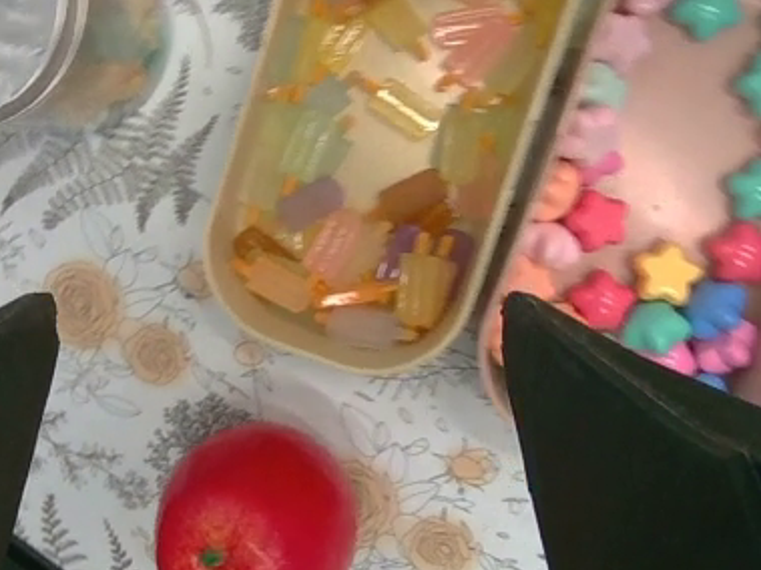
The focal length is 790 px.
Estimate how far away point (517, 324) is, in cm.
13.9
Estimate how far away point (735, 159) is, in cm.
29.7
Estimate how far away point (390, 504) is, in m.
0.34
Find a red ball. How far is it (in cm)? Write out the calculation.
Position in the image: (254, 526)
Edges: (157, 522), (357, 538)
Size in pixels = sqrt((357 - 157)^2 + (538 - 522)^2) = 201 px
Real size: about 7.6 cm
Depth = focal length * real size / size in pixels = 790 * 7.6 / 201 = 29.9 cm
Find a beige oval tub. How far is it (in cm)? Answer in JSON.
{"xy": [394, 105], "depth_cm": 31.5}
